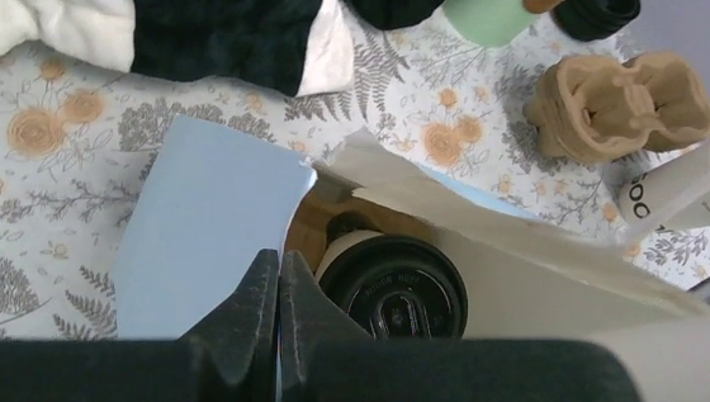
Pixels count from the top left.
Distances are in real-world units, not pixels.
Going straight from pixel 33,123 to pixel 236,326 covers thirty-eight centimetres.
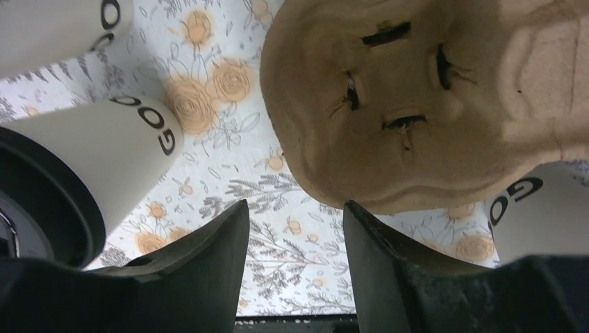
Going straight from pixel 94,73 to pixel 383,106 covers twenty-two centimetres.
